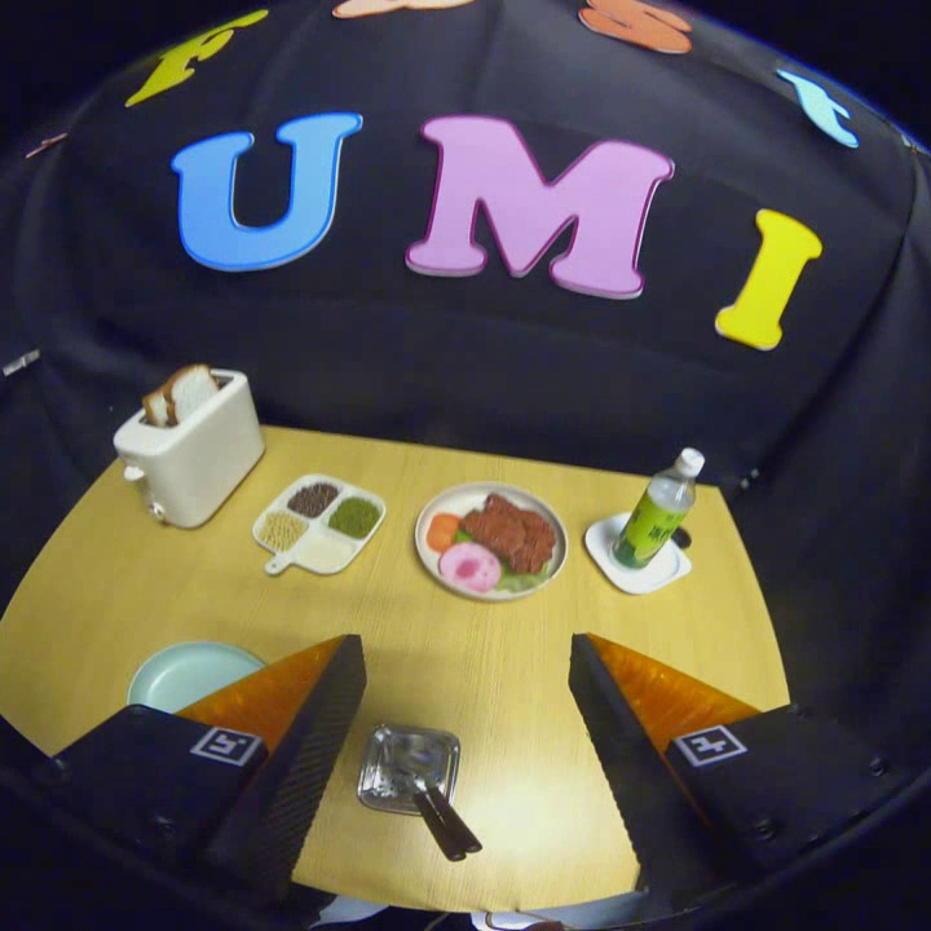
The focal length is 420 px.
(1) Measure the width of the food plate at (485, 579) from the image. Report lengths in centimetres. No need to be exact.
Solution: approximately 20 centimetres
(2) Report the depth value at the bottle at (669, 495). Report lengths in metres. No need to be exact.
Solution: approximately 0.45 metres
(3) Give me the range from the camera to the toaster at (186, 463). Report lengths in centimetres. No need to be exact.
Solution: approximately 47 centimetres
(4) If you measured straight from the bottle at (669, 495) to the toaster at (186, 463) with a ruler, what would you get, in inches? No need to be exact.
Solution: approximately 24 inches
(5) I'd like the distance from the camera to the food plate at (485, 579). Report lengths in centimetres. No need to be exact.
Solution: approximately 51 centimetres
